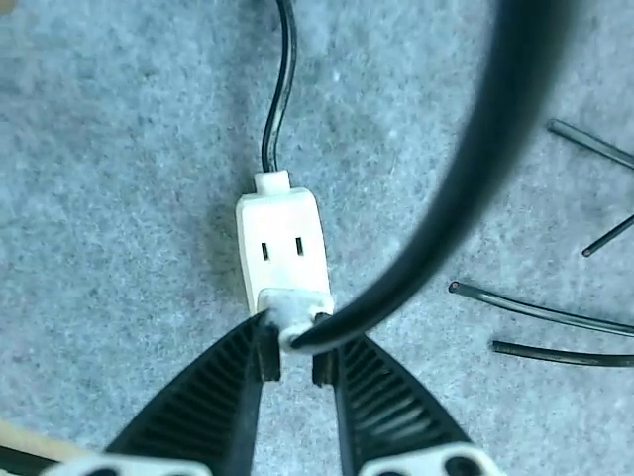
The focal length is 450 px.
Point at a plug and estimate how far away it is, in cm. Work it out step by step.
Position in the image: (280, 237)
Edge pixels: (241, 259), (324, 246)
Apparent size = sqrt((324 - 241)**2 + (259 - 246)**2) = 84 px
True size ~ 2.9 cm
Depth = focal length * true size / apparent size = 450 * 2.9 / 84 = 15.5 cm
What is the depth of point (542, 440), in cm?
22.2
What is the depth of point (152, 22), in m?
0.145
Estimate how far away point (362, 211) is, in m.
0.174
